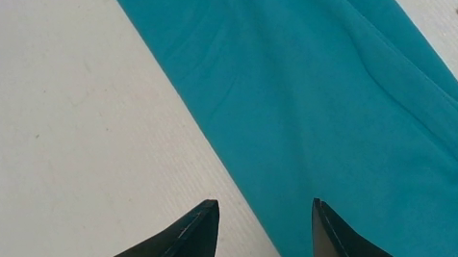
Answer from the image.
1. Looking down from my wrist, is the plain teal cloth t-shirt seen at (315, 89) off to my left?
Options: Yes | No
No
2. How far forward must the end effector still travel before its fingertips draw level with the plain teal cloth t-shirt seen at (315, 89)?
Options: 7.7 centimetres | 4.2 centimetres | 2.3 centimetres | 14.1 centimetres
14.1 centimetres
